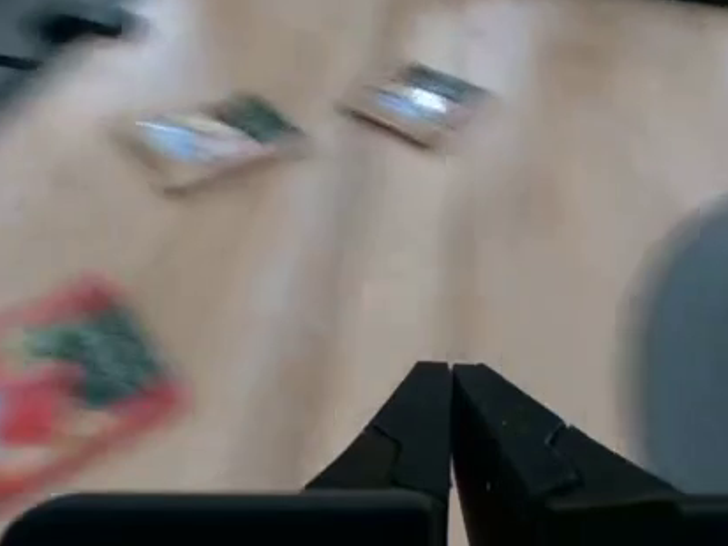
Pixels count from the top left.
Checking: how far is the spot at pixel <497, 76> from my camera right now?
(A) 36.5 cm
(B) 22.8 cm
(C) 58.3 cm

A

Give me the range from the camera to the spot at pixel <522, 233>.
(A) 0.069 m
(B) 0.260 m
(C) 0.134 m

B

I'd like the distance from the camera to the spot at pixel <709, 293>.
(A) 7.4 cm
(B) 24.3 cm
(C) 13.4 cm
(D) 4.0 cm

B

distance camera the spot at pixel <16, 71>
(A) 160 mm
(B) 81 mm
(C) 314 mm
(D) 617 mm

C

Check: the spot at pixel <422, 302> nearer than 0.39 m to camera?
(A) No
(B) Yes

B

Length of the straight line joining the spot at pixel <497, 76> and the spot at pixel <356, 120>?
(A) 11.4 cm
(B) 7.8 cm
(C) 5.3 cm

A

